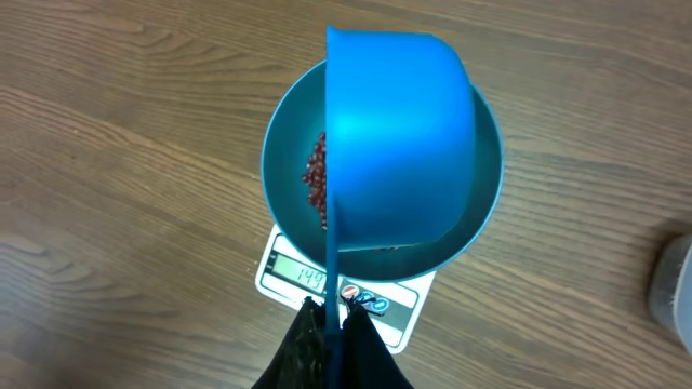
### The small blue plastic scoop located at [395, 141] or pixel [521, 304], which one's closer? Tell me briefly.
The closer one is the small blue plastic scoop located at [395, 141].

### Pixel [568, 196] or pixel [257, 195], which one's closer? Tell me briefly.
The closer one is pixel [568, 196].

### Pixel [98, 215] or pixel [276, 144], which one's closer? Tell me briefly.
The closer one is pixel [276, 144].

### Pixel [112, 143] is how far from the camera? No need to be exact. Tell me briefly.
Estimated at 40cm.

